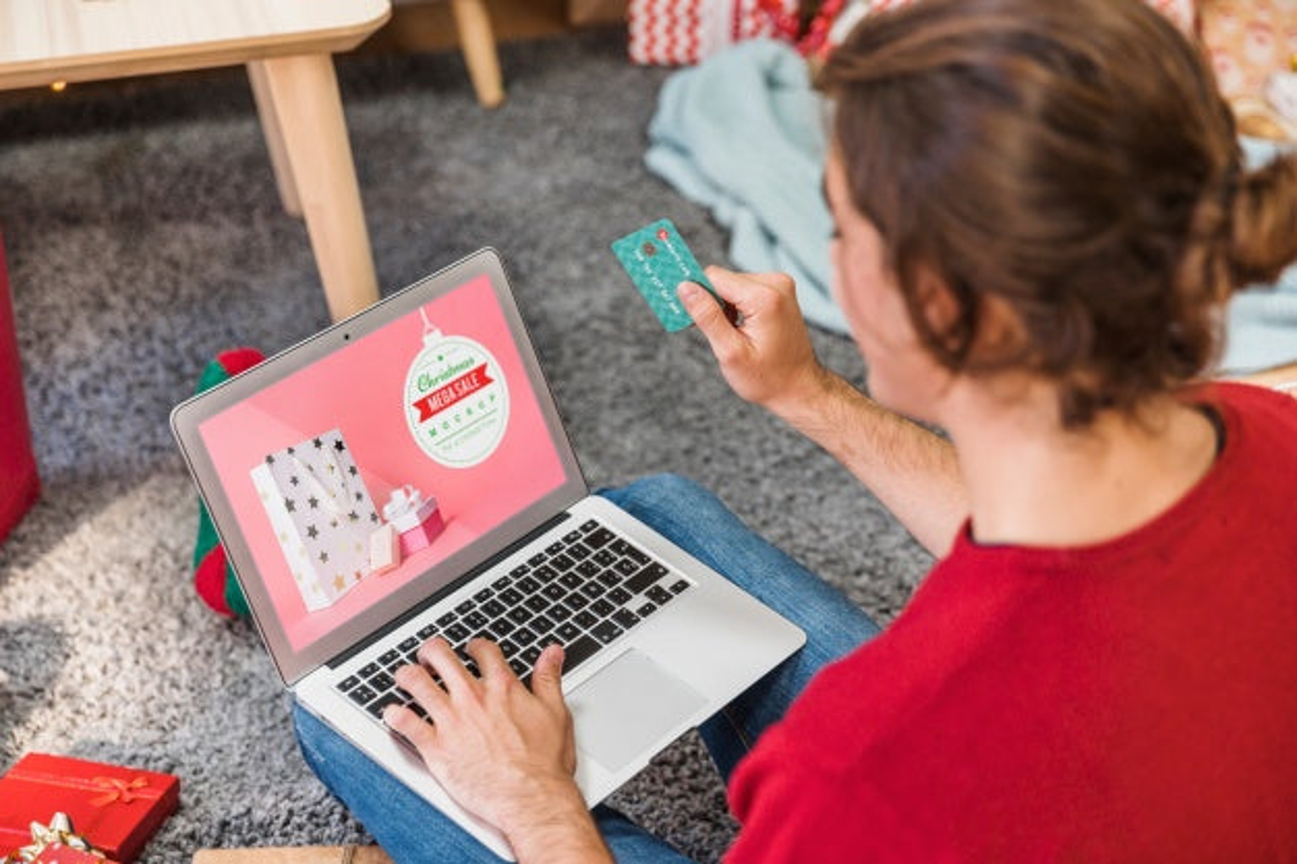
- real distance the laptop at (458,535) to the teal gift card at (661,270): 22 cm
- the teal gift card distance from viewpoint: 146 cm
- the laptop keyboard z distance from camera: 144 cm
